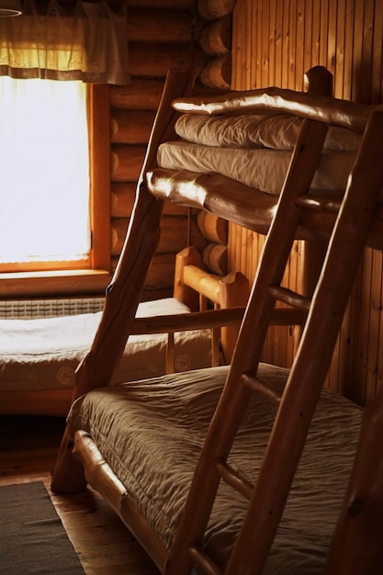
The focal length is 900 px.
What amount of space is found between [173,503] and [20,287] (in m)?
3.27

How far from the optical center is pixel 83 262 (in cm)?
633

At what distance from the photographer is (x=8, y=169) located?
6.02m

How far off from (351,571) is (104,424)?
1.91m

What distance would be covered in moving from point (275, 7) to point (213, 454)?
10.9 ft

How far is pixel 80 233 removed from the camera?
6.25 metres

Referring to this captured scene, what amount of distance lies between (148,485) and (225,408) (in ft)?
2.11

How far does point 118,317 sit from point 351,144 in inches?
77.1

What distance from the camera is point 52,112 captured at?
6.05 meters

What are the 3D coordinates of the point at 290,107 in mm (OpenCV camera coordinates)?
(324, -586, 2939)

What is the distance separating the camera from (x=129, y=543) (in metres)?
4.02

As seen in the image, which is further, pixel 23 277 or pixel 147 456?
pixel 23 277

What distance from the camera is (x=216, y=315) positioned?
14.5ft

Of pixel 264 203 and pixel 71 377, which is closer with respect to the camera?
pixel 264 203

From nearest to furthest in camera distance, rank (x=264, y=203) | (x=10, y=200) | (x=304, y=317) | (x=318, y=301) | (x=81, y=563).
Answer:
1. (x=318, y=301)
2. (x=264, y=203)
3. (x=81, y=563)
4. (x=304, y=317)
5. (x=10, y=200)

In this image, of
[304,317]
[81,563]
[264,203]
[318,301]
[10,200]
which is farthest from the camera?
[10,200]

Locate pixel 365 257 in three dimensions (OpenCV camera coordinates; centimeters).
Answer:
(84, -14, 436)

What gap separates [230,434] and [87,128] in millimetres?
3752

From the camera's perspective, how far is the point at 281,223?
2857 mm

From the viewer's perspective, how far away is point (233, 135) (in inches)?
137

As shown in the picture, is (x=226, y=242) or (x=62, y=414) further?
(x=226, y=242)

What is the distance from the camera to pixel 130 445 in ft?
12.0

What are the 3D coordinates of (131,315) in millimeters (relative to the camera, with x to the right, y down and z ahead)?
(-293, 137, 4414)
